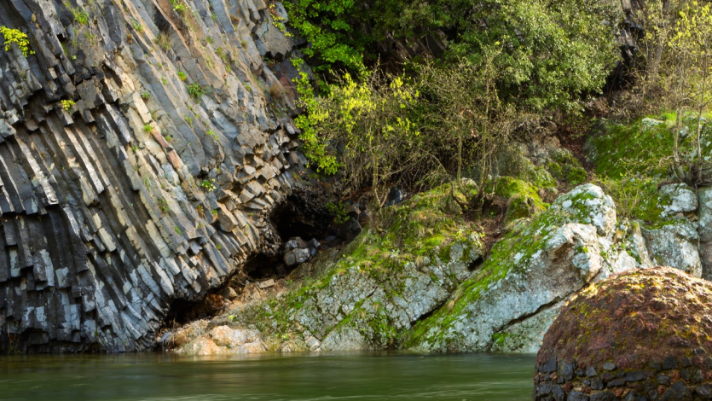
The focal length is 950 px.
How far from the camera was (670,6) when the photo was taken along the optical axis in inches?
1247

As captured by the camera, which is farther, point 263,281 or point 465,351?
point 263,281

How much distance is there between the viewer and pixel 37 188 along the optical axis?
64.1ft

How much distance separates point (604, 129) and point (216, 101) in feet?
37.1

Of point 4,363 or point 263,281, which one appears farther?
point 263,281

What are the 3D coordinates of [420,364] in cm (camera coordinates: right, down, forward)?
(109, 279, 1615)

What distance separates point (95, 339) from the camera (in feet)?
66.6

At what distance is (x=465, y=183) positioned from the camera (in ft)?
73.5

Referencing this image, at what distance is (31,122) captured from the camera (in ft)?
64.5

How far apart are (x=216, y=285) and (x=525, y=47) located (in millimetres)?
10087

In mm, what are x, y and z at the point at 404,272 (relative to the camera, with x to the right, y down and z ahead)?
(1037, 1549, 20433)

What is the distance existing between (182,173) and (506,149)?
321 inches

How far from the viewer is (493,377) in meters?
13.7

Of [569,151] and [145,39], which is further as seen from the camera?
[569,151]

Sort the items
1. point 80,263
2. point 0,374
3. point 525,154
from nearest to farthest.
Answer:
point 0,374
point 80,263
point 525,154

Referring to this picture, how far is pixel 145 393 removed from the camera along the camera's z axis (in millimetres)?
12635

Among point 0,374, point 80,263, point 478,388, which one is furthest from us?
point 80,263

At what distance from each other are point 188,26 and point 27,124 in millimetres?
5013

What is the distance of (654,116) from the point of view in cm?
2561

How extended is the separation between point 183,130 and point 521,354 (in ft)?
30.0

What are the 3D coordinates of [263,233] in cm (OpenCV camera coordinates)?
(-225, 79, 2284)

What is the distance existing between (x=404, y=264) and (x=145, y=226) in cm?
565

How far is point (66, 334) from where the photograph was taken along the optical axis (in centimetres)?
2027
